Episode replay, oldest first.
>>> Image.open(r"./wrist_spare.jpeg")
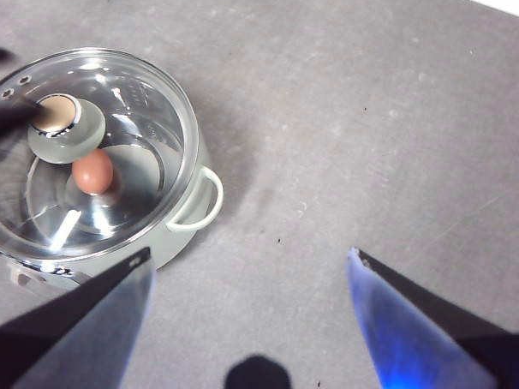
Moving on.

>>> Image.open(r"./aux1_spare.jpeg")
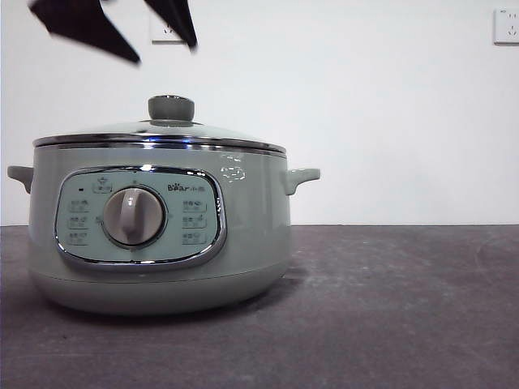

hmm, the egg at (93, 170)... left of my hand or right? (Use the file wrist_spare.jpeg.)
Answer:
Left, that's it.
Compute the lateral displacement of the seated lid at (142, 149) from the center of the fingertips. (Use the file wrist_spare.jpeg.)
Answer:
It's 143 mm to the left.
